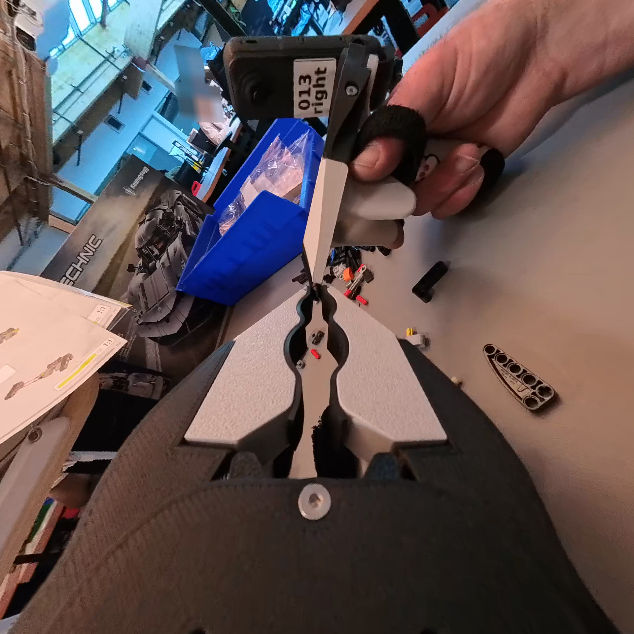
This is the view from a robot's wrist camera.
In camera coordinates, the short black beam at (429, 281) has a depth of 20.3 cm.
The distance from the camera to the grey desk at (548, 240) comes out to 16.1 cm.
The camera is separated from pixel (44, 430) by 24.1 cm.
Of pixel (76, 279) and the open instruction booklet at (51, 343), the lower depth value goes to the open instruction booklet at (51, 343).
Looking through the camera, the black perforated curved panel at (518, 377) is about 14.0 cm away.
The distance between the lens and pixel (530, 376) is 13.7 cm.
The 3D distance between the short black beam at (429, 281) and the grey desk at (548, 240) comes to 7.2 cm.
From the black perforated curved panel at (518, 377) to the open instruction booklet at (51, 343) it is 41.2 cm.
